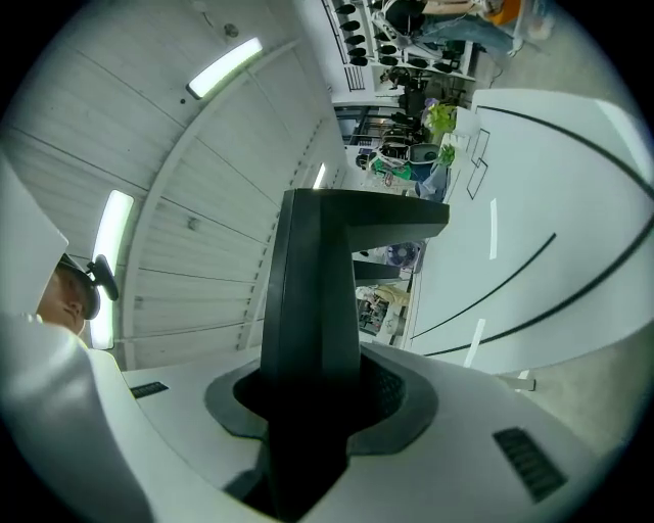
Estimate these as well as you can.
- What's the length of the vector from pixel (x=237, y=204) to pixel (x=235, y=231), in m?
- 0.4 m
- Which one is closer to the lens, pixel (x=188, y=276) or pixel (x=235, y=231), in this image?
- pixel (x=188, y=276)
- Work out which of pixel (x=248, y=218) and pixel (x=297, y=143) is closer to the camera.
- pixel (x=248, y=218)
